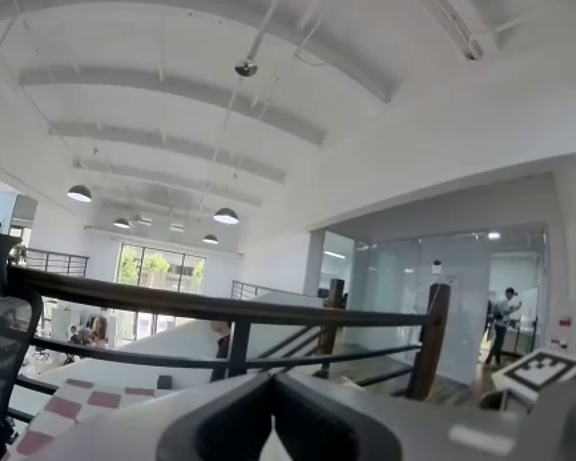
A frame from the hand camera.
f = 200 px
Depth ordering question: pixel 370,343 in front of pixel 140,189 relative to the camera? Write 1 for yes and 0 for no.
1
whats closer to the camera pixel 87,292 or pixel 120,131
Pixel 87,292
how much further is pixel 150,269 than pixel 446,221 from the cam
Approx. 1.6 m
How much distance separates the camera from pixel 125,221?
Approx. 4.6 m
